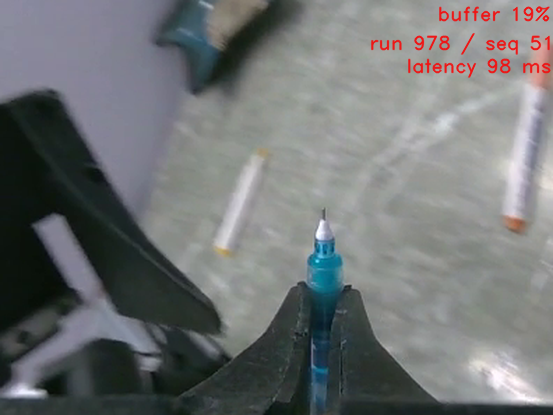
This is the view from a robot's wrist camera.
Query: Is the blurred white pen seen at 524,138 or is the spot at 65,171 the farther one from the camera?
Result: The blurred white pen seen at 524,138
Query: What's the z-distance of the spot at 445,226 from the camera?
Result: About 38 centimeters
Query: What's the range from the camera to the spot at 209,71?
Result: About 60 centimeters
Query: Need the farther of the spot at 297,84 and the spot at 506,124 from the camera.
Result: The spot at 297,84
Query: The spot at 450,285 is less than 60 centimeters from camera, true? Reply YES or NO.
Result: YES
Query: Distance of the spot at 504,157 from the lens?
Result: About 35 centimeters
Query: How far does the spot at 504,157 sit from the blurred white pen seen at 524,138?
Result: About 2 centimeters
